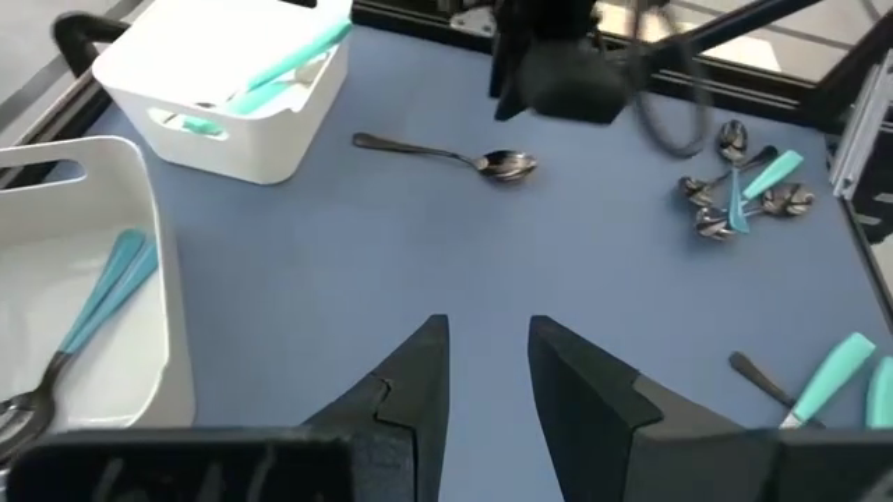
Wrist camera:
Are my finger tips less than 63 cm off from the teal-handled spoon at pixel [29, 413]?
yep

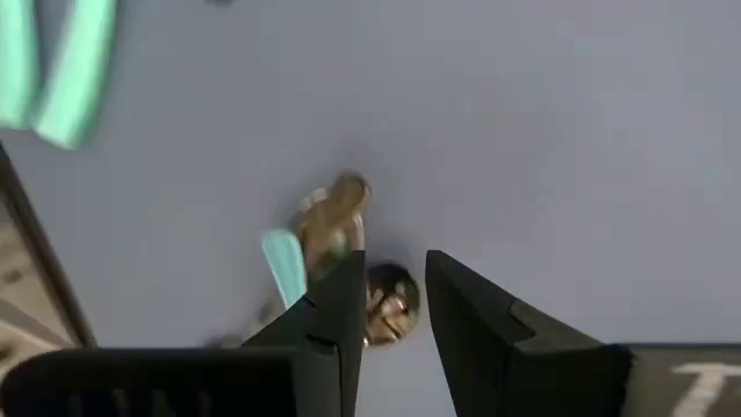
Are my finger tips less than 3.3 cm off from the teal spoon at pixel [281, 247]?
nope

